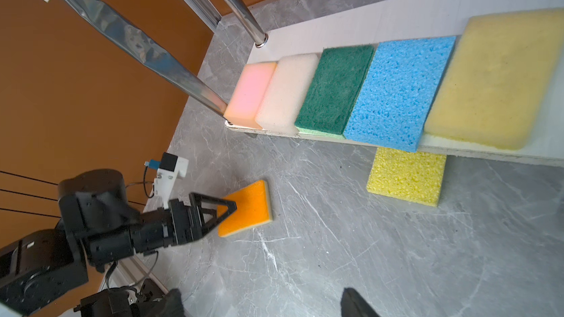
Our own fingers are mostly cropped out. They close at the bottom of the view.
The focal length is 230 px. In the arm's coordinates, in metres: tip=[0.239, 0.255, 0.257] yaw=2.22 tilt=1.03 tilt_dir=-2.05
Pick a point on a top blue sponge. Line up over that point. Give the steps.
Top blue sponge: at (390, 111)
Going straight down, the gripper lands at: (375, 284)
Gap right in the picture ≈ 0.063 m
Gap up in the picture ≈ 0.166 m
Picture right, in the arm's axes = (cos(yaw), sin(yaw)) = (cos(2.22), sin(2.22)) = (-0.605, 0.797)
Picture up, in the arm's axes = (-sin(yaw), cos(yaw)) = (-0.797, -0.605)
Move = gap right × picture right + gap up × picture up = 0.063 × (-0.605, 0.797) + 0.166 × (-0.797, -0.605) = (-0.170, -0.050) m
Target = tip + move = (0.239, 0.255) + (-0.170, -0.050) = (0.069, 0.205) m
Length of the move = √((-0.170)² + (-0.050)²) = 0.177 m
Already lined up (within 0.02 m)? 0.177 ≥ 0.02, so no
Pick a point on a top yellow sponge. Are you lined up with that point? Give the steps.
Top yellow sponge: at (493, 88)
Going straight down, the gripper lands at: (375, 284)
Gap right in the picture ≈ 0.141 m
Gap up in the picture ≈ 0.150 m
Picture right, in the arm's axes = (cos(yaw), sin(yaw)) = (cos(2.22), sin(2.22)) = (-0.605, 0.797)
Picture up, in the arm's axes = (-sin(yaw), cos(yaw)) = (-0.797, -0.605)
Move = gap right × picture right + gap up × picture up = 0.141 × (-0.605, 0.797) + 0.150 × (-0.797, -0.605) = (-0.205, 0.022) m
Target = tip + move = (0.239, 0.255) + (-0.205, 0.022) = (0.034, 0.277) m
Length of the move = √((-0.205)² + 0.022²) = 0.206 m
Lined up (within 0.02 m)? 0.206 ≥ 0.02, so no
